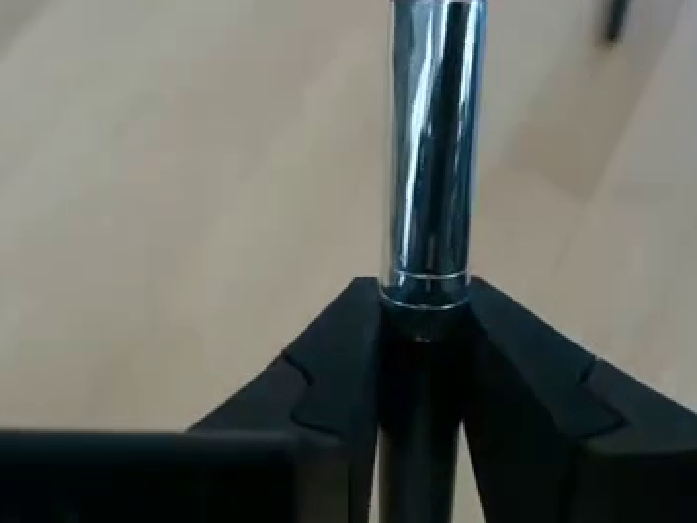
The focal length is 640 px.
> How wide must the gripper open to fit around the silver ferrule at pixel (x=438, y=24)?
1.1 cm.
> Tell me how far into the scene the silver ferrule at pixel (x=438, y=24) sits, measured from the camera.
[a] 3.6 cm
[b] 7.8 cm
b
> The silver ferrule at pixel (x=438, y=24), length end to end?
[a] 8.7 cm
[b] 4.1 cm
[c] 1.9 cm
b
